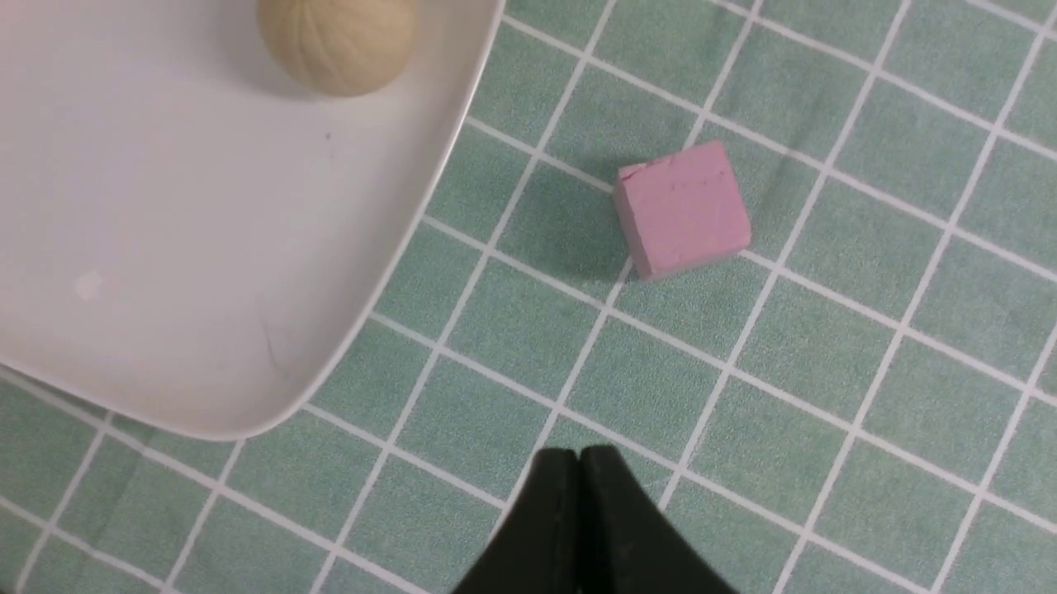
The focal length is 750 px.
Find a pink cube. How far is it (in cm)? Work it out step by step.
Pixel: (682, 209)
Endpoints: (664, 156), (699, 266)
Apparent size = sqrt((699 - 664)**2 + (266 - 156)**2) = 115 px
Physical size ~ 3.6 cm
Distance from the camera = focal length * physical size / apparent size = 750 * 3.6 / 115 = 23.5 cm
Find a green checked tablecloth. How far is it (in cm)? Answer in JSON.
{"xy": [867, 396], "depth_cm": 25.8}
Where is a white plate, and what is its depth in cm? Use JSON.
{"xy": [166, 272], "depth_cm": 27.3}
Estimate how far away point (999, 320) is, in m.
0.26
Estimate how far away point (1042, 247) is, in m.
0.26
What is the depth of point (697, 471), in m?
0.26
